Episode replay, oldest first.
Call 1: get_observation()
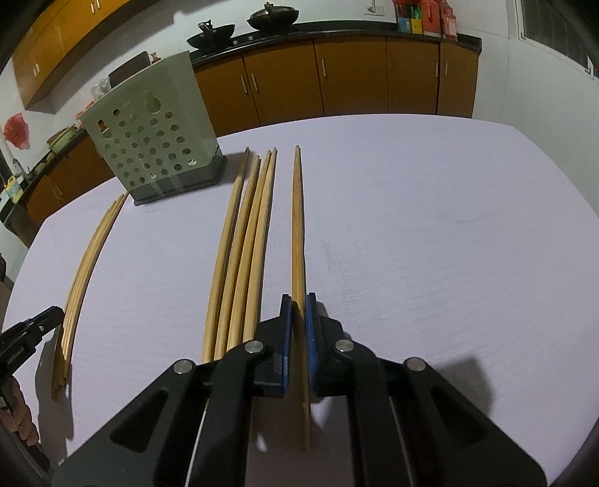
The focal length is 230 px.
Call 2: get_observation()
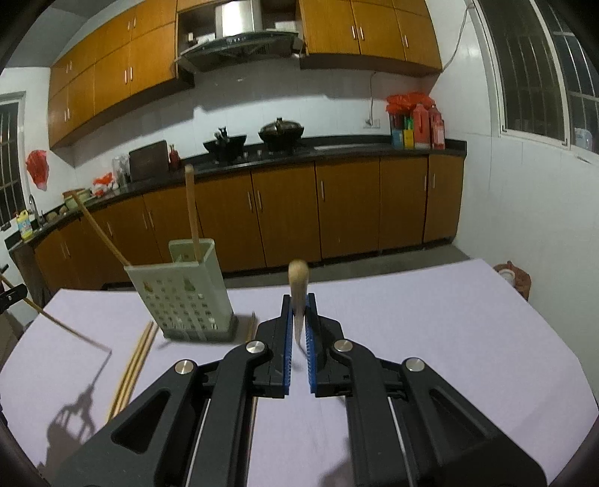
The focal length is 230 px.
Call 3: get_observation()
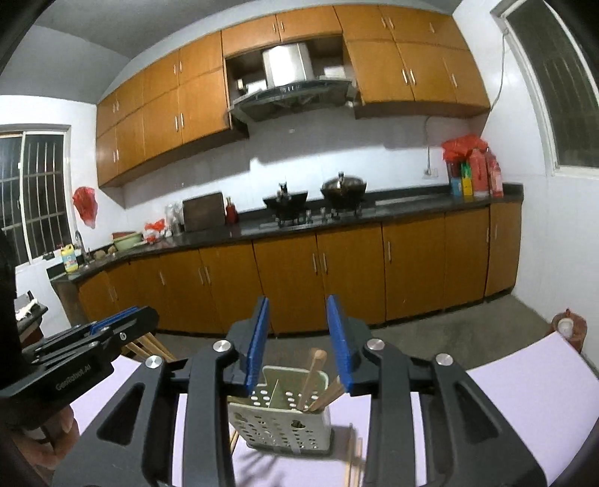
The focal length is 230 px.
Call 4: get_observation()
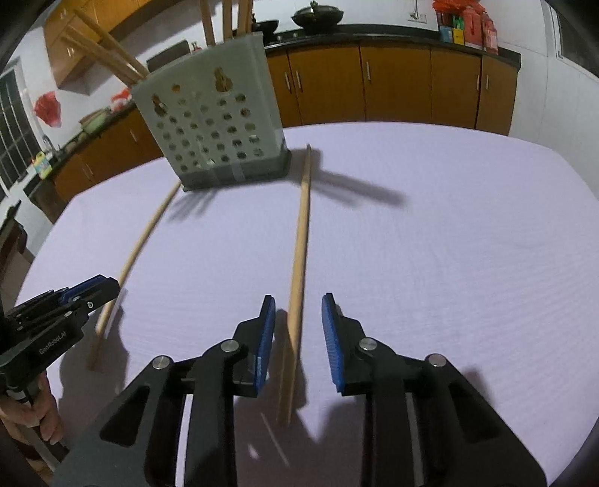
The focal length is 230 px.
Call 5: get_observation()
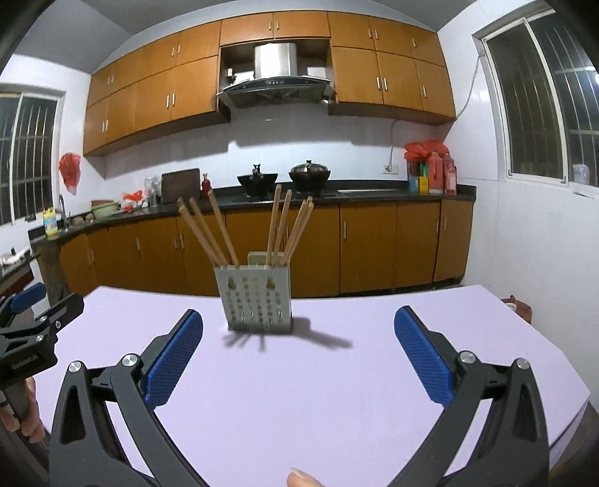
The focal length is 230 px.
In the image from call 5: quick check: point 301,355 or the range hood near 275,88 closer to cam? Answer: Point 301,355.
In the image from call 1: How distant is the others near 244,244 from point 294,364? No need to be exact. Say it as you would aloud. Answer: Ninety-six millimetres.
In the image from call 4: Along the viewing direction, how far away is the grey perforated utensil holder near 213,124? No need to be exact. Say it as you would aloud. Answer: One hundred eighty-five millimetres.
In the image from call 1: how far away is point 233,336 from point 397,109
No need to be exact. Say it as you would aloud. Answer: One thousand six hundred one millimetres.
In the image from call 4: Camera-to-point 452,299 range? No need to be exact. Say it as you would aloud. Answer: One hundred twenty-one millimetres.
